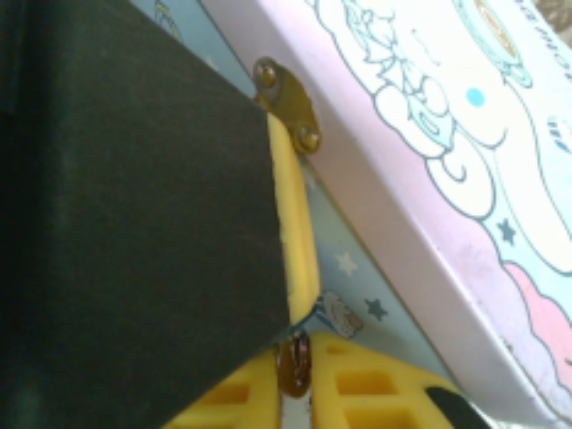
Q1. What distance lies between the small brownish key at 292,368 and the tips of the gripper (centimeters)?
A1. 1.4

